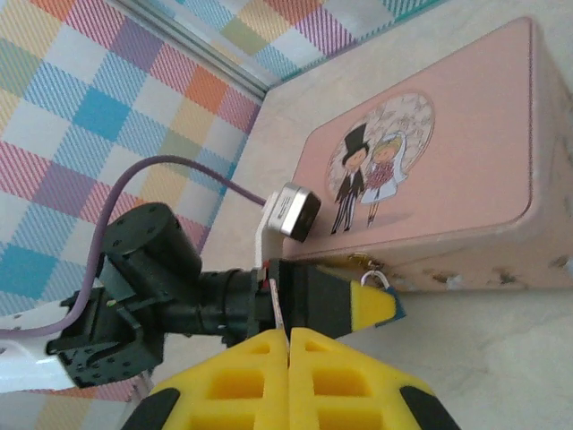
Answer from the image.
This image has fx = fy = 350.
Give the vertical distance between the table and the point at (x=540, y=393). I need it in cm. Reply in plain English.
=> It's 0.0 cm up.
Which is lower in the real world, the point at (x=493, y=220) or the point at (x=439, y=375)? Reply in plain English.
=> The point at (x=439, y=375) is lower.
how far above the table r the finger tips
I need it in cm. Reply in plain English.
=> The tips are 22.8 cm up.
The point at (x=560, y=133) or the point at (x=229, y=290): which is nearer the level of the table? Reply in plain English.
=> The point at (x=560, y=133) is lower.
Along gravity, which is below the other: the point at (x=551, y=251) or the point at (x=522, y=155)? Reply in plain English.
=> It's the point at (x=551, y=251).
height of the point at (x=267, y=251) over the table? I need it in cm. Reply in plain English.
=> Its height is 14.4 cm.
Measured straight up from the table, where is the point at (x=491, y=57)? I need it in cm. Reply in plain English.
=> It's 10.8 cm up.
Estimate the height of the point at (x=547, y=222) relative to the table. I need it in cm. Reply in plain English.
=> It's 9.1 cm up.
